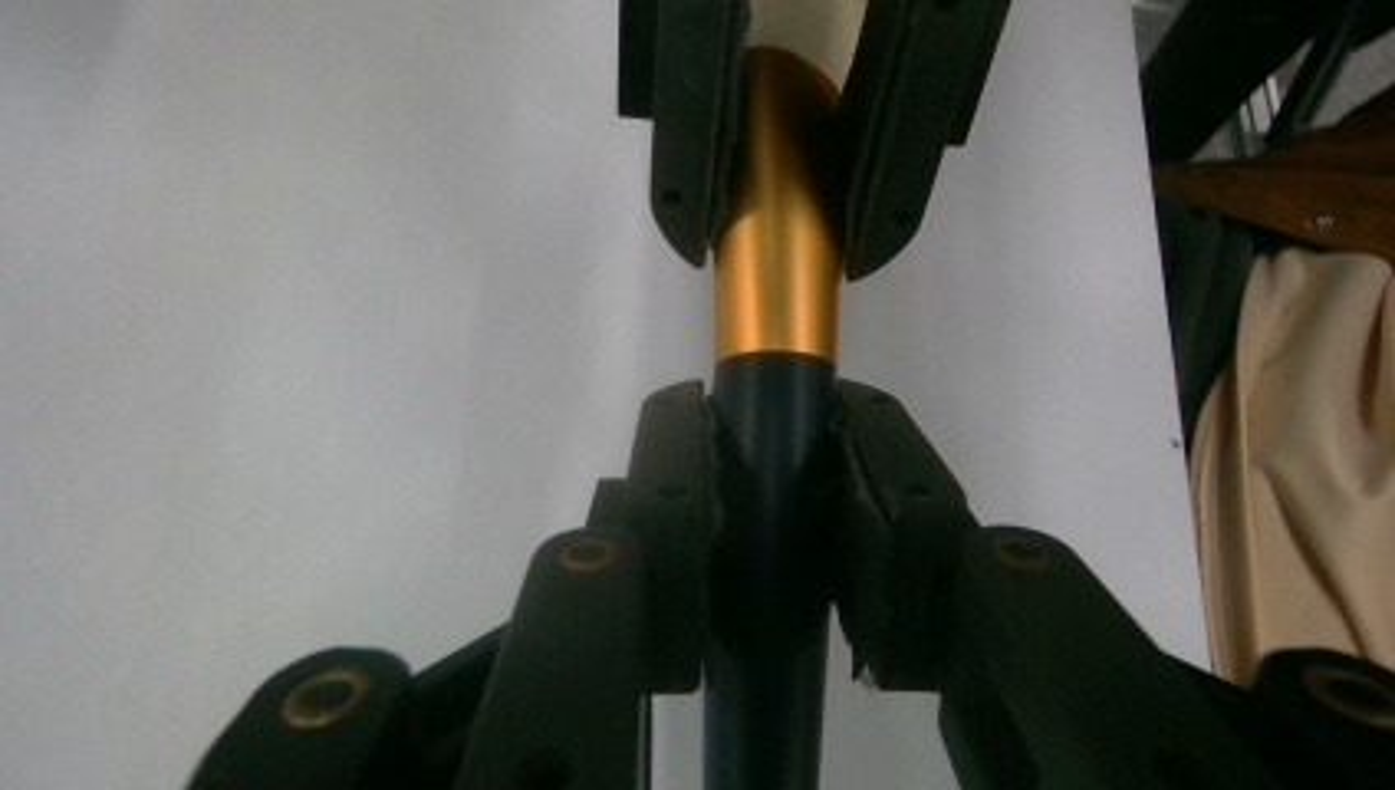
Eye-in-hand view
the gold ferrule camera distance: 87 mm
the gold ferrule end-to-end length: 39 mm
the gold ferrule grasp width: 12 mm
